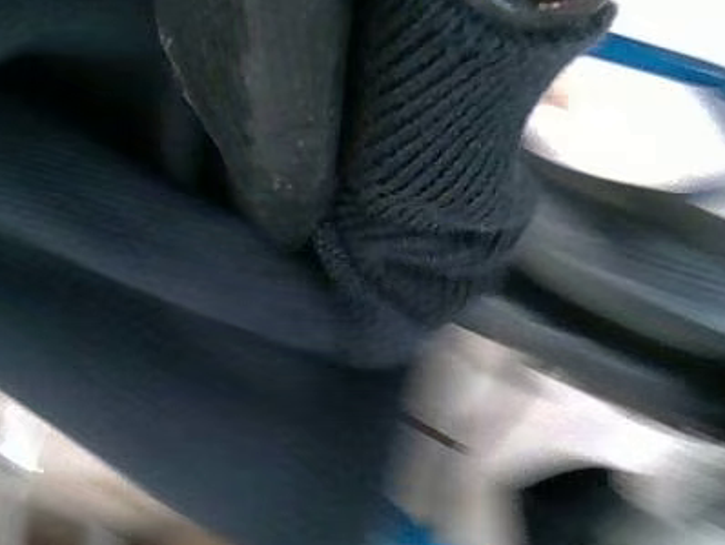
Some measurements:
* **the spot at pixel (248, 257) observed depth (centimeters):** 8.7
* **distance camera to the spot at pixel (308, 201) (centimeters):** 7.3
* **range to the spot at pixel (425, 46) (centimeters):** 5.8
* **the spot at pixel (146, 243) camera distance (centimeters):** 8.8
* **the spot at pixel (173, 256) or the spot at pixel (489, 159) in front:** spot at pixel (489, 159)
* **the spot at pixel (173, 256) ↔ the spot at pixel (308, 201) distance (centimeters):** 2.5
